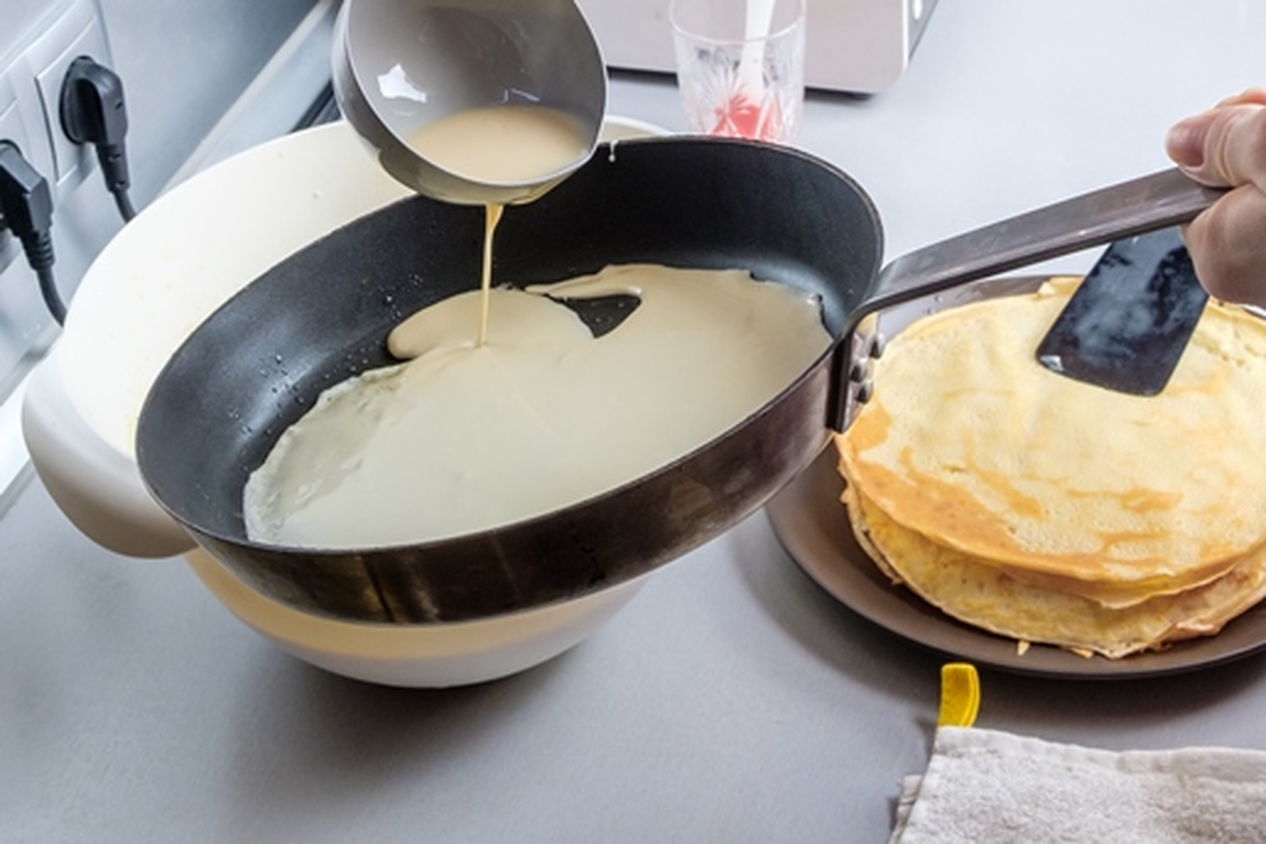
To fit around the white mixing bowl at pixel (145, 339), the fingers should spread 28 centimeters.
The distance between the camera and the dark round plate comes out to 95 centimeters.
